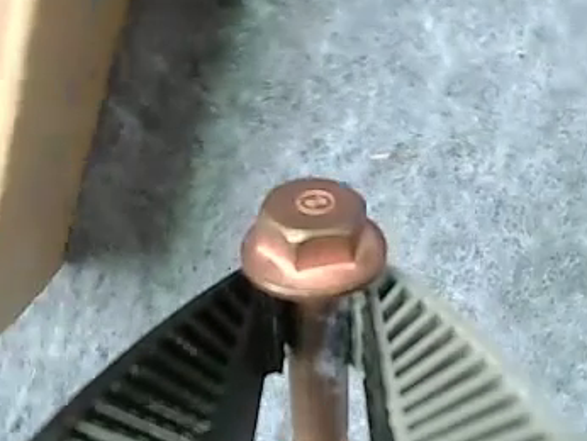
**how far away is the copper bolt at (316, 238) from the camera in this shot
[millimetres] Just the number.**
114

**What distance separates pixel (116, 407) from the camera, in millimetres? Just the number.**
97

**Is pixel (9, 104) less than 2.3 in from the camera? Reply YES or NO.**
NO

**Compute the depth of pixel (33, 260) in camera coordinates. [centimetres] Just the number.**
19.2

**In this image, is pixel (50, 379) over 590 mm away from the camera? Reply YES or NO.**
NO

